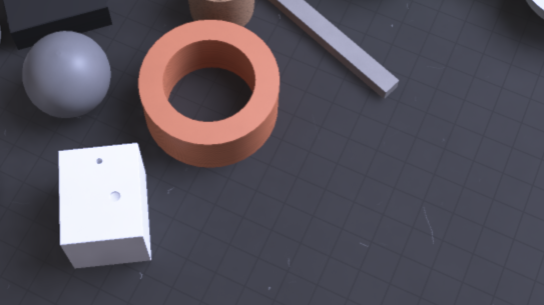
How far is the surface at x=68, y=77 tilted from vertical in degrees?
55
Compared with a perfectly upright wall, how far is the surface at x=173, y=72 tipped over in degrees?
0
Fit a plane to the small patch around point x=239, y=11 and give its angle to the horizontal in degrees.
89
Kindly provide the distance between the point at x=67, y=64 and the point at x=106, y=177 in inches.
4
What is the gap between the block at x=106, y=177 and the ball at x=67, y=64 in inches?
2
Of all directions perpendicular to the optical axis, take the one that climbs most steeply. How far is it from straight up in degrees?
67
